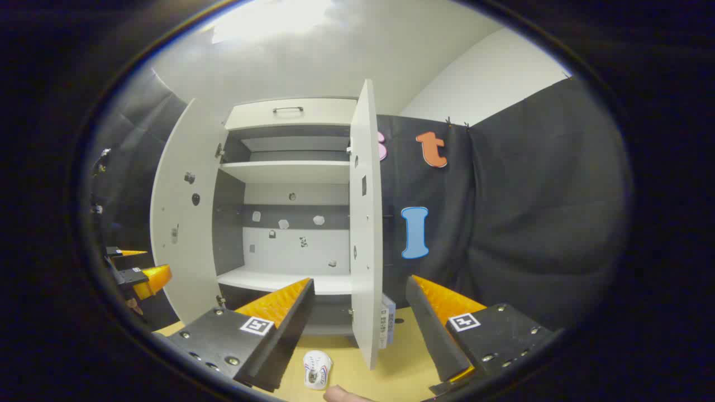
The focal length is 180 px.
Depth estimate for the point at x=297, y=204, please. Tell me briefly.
The point at x=297, y=204 sits about 0.782 m away.

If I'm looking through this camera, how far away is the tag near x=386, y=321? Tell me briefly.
Maybe 0.492 m.

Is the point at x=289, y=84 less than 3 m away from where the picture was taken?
Yes.

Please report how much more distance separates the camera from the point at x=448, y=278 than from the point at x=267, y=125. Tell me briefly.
The point at x=448, y=278 sits 0.379 m further back.

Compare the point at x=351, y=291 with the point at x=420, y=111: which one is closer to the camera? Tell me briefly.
Looks like the point at x=351, y=291.

